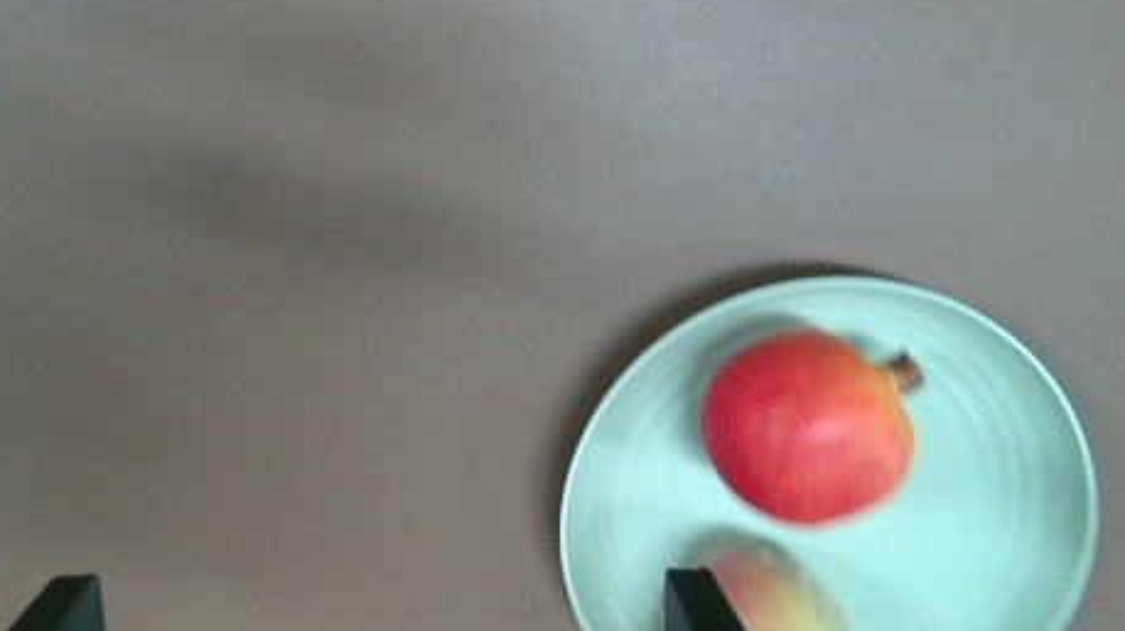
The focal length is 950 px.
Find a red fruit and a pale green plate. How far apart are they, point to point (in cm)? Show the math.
Red fruit: pixel (804, 423), depth ≈ 35.4 cm
Pale green plate: pixel (959, 580), depth ≈ 43.1 cm
Gap across the image ≈ 13.3 cm
Depth gap = 43.1 - 35.4 = 7.7 cm
Distance = √(gap across the image² + depth gap²) = √(13.3² + 7.7²) = 15.4 cm
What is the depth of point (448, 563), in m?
0.450
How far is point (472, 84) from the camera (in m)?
0.401
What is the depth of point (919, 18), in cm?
38.4
